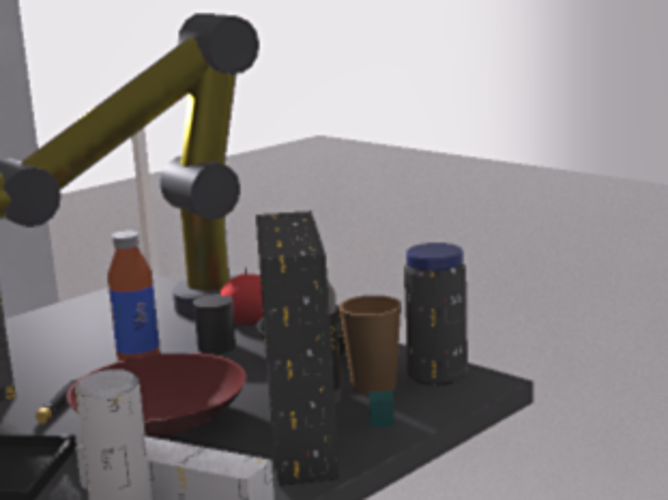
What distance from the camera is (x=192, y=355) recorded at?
132.3 cm

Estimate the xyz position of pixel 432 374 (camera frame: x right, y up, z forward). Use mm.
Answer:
(111, -140, 1284)

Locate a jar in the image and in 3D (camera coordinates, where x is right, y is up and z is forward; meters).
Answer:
(437, 314), at (0.113, -0.071, 1.263)

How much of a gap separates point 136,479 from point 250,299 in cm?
48.9

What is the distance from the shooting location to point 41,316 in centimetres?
160.1

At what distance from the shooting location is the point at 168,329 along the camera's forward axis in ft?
4.998

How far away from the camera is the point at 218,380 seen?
1.293 meters

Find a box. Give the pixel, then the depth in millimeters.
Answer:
(297, 346), 1051 millimeters

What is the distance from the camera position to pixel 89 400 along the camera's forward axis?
0.993m

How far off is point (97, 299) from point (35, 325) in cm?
11.5

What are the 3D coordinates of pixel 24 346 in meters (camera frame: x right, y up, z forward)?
(-0.388, -0.123, 1.492)

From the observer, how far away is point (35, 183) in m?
1.455

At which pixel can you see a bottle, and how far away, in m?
(132, 299), 1.384 m

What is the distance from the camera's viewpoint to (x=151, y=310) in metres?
1.402

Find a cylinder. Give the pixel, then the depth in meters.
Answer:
[215,325], 1.416 meters

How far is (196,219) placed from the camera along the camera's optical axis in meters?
1.530
